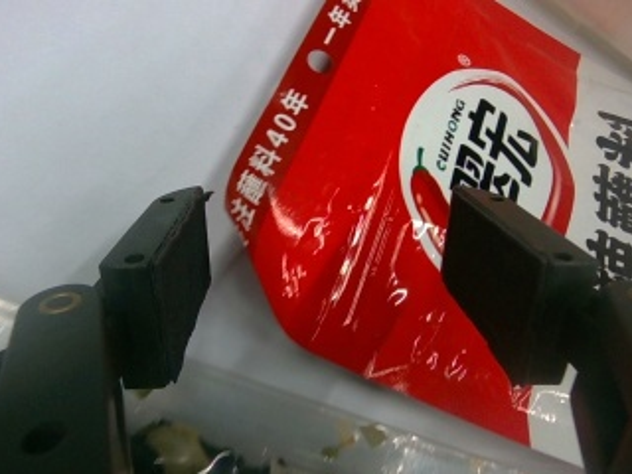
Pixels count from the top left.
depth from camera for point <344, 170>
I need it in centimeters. 12.4 cm.
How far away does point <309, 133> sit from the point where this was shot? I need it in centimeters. 12.2 cm.
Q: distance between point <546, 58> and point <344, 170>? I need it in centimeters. 10.9 cm.
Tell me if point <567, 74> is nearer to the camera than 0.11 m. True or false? False.
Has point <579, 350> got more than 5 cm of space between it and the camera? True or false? True.
